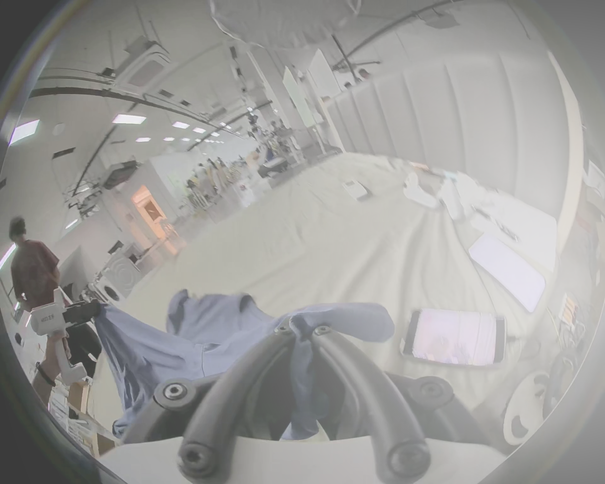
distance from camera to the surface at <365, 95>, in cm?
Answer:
51.6 centimeters
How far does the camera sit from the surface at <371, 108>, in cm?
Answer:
54.7 centimeters
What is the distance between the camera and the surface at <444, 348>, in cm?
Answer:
14.9 centimeters
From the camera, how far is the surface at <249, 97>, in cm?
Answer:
553.9 centimeters
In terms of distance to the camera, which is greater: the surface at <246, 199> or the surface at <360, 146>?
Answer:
the surface at <246, 199>
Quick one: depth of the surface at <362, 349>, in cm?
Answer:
20.2 centimeters
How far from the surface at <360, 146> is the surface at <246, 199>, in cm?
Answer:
300.2 centimeters
